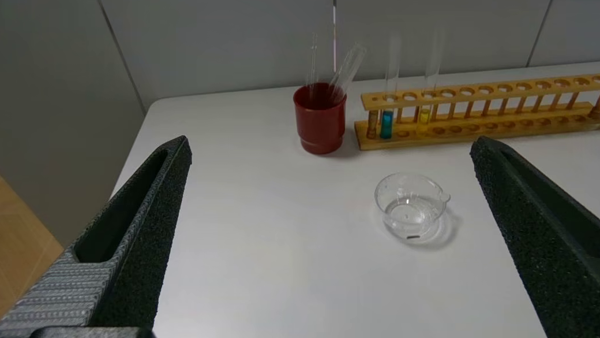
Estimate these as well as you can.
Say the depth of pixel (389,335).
Its depth is about 384 millimetres.

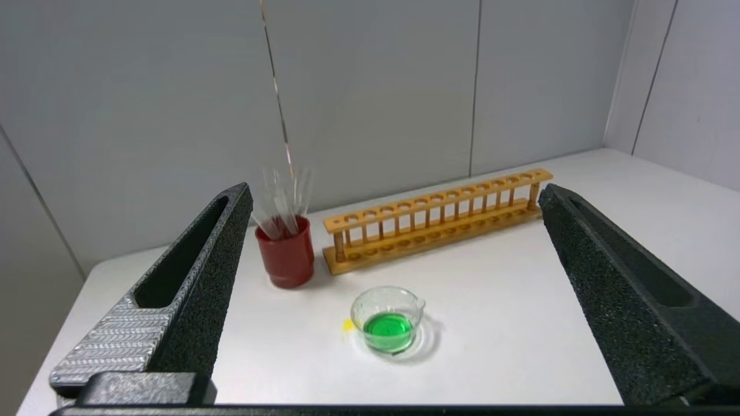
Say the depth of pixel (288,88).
Its depth is about 648 millimetres.

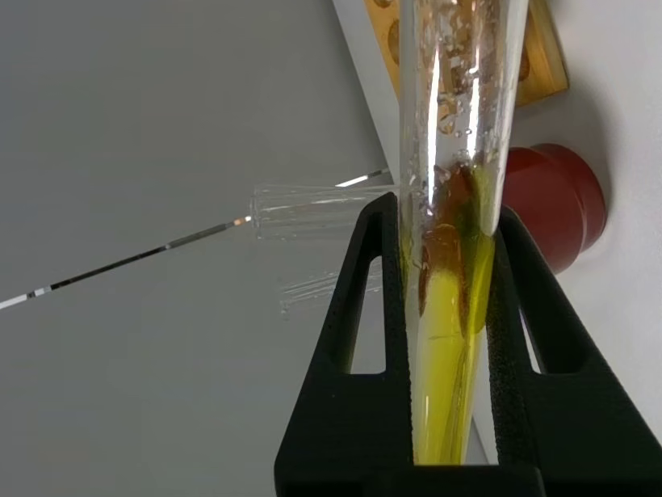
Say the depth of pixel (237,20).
Its depth is about 426 millimetres.

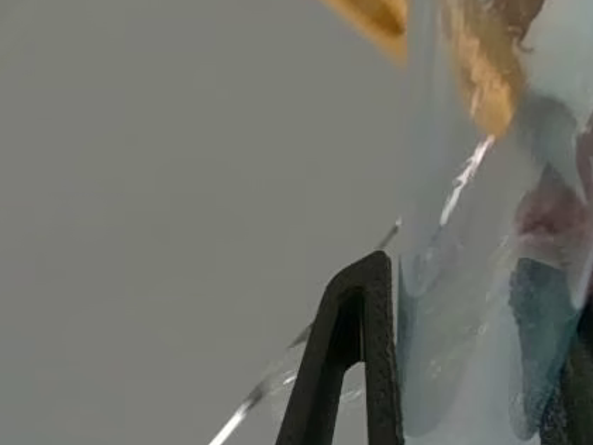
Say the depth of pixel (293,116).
Its depth is about 410 millimetres.

